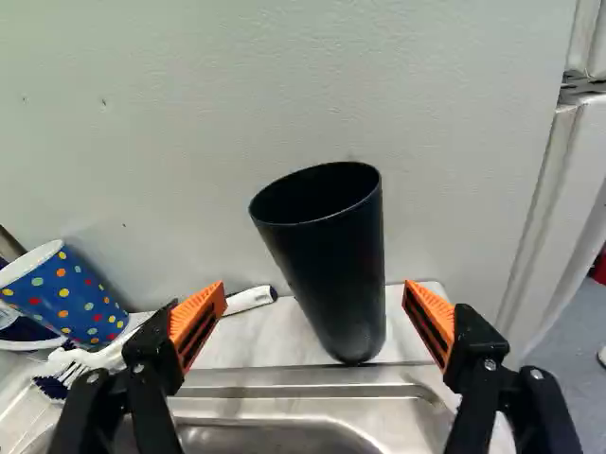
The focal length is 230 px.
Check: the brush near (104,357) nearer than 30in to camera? Yes
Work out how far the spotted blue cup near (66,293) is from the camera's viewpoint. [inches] About 10.5in
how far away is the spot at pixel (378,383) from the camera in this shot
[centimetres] About 19.6cm
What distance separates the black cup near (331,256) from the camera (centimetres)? About 13.3cm
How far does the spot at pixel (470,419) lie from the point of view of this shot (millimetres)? About 84mm
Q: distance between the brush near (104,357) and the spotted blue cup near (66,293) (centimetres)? About 9.1cm
